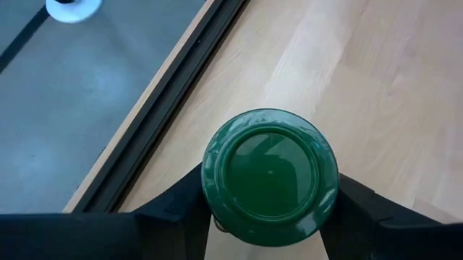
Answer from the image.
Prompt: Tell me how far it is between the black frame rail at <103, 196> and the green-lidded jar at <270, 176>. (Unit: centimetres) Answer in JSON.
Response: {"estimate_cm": 14.0}

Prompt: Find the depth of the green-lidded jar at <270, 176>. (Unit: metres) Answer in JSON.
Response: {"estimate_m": 0.072}

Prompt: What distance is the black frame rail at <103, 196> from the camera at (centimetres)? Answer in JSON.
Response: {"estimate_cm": 16.3}

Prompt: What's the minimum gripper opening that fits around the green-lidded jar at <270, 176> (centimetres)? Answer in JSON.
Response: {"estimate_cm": 4.2}

